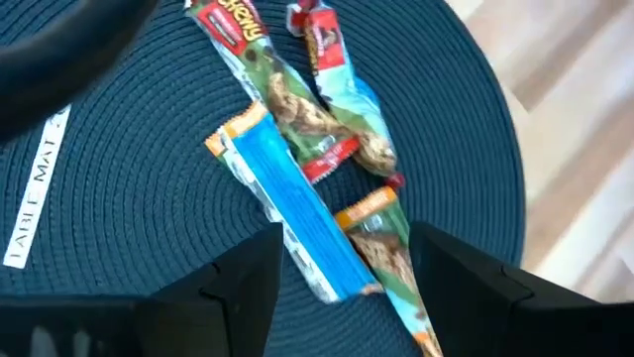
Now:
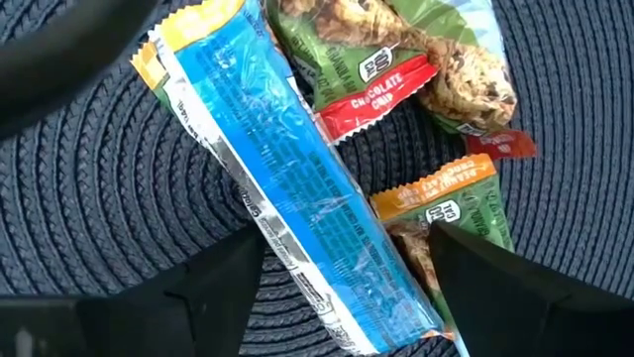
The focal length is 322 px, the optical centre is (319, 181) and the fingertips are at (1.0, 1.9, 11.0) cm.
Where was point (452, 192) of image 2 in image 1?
[376, 210]
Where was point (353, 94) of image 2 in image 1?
[317, 159]
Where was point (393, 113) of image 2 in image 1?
[341, 166]
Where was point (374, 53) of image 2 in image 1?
[325, 138]
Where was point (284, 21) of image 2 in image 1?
[280, 126]
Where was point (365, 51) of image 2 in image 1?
[320, 137]
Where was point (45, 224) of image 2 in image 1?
[155, 238]
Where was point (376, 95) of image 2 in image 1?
[329, 158]
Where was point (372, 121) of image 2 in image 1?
[329, 172]
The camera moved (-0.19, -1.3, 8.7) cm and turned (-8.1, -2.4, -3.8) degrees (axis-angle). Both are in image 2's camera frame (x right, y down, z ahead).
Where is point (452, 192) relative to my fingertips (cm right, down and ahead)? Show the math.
Same point in image 1: (376, 210)
Lens distortion: small
Without the rotation = (376, 210) rotated by (8.1, 2.4, 3.8) degrees = (389, 169)
Parallax in x = 389 - 452 = -63 px
Pixels from centre = 389 - 319 = 70 px
Depth = (focal length · move right - pixels from centre · move ahead) / parallax = (322 · (-0.19) - 70 · 8.7) / (-63) = (-61.18 - 609) / (-63) = -670.18 / (-63) = 10.6 cm
Right of the camera = (x - centre x) · depth / focal length = (452 - 319) · 10.6 / 322 = 4.4 cm
Down from the camera = (y - centre y) · depth / focal length = (192 - 181) · 10.6 / 322 = 0.4 cm
From the fingertips = (right, down, depth) - fingertips = (4.4, 0.4, 10.6) - (1.0, 1.9, 11.0) = (3.4, -1.5, -0.4) cm
Is that point where the fingertips would close? maybe
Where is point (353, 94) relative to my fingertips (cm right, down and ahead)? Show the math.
Same point in image 1: (317, 159)
Lens distortion: small
Without the rotation = (317, 159) rotated by (8.1, 2.4, 3.8) degrees = (334, 113)
Parallax in x = 334 - 353 = -19 px
Pixels from centre = 334 - 319 = 15 px
Depth = (focal length · move right - pixels from centre · move ahead) / parallax = (322 · (-0.19) - 15 · 8.7) / (-19) = (-61.18 - 130.5) / (-19) = -191.68 / (-19) = 10.1 cm
Right of the camera = (x - centre x) · depth / focal length = (353 - 319) · 10.1 / 322 = 1.1 cm
Down from the camera = (y - centre y) · depth / focal length = (94 - 181) · 10.1 / 322 = -2.7 cm
From the fingertips = (right, down, depth) - fingertips = (1.1, -2.7, 10.1) - (1.0, 1.9, 11.0) = (0.1, -4.6, -0.9) cm
Is that point where the fingertips would close? no
